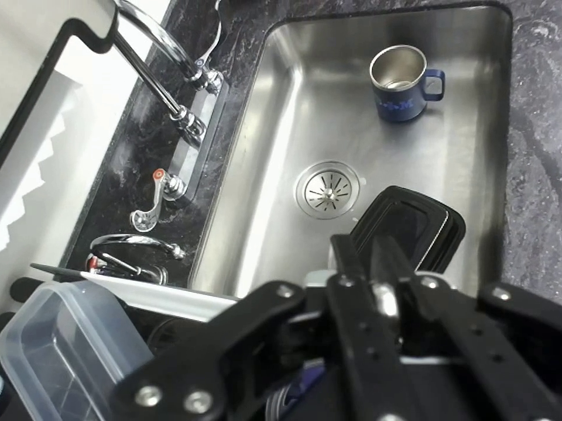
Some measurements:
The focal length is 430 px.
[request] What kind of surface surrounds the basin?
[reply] A dark, stone-look countertop
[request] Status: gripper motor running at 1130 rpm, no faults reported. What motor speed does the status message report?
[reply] The motor speed is reported as 1130 rpm.
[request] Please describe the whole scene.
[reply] A metal sink set in a dark, marbled countertop holds a blue mug and a black rectangular item near the drain. Chrome faucet fixtures run along the left side, and a clear plastic container sits at the lower left. Black gripper parts fill much of the bottom of the view.
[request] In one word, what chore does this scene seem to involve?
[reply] Dishwashing
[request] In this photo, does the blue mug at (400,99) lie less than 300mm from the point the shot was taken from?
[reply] no
